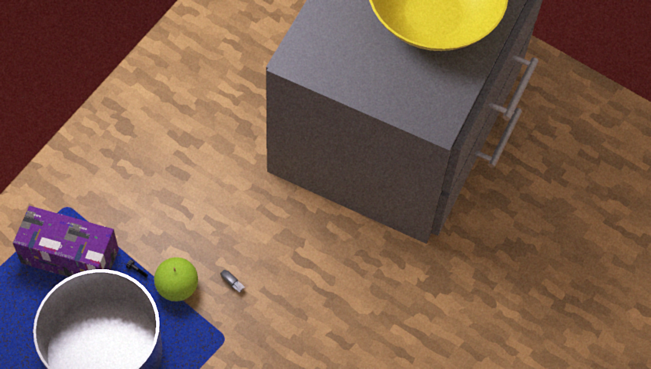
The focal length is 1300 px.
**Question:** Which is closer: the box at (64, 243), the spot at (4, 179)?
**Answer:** The box at (64, 243)

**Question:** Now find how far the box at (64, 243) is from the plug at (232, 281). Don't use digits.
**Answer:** Twenty-five centimetres

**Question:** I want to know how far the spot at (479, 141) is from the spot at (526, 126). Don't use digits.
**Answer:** Sixteen centimetres

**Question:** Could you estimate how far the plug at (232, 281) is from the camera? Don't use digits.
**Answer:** One hundred ninety centimetres

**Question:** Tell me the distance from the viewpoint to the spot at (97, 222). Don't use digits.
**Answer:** One hundred ninety-six centimetres

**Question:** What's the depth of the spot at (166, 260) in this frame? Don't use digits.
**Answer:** One hundred eighty-eight centimetres

